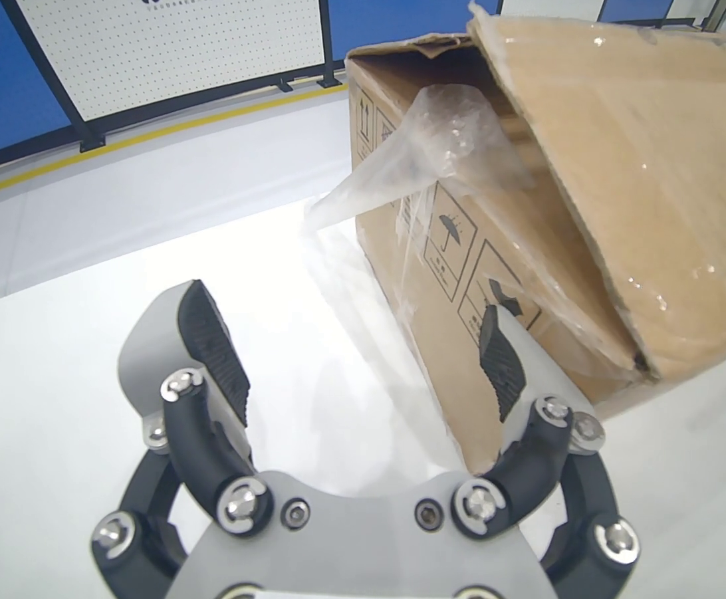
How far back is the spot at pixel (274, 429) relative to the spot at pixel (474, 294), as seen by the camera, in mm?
Roughly 89 mm.
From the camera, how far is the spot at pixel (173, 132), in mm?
Roughly 1706 mm.
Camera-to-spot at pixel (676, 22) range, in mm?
Roughly 3180 mm.
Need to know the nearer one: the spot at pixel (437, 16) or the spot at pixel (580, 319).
The spot at pixel (580, 319).
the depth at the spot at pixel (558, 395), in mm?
Roughly 81 mm.
